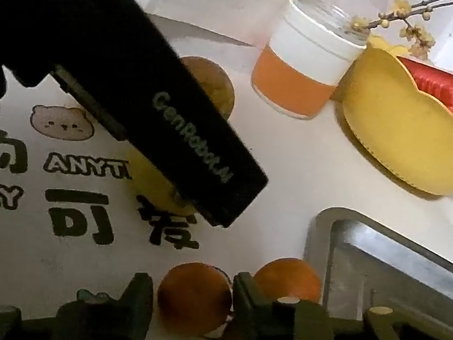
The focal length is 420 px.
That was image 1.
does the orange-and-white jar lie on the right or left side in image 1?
right
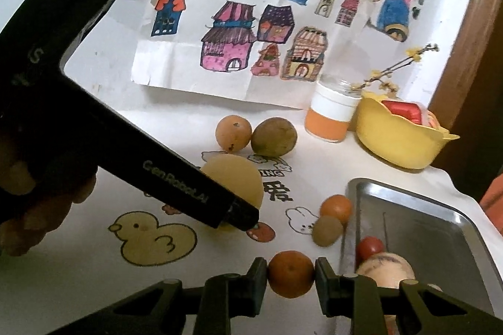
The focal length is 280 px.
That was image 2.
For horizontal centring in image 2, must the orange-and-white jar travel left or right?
left
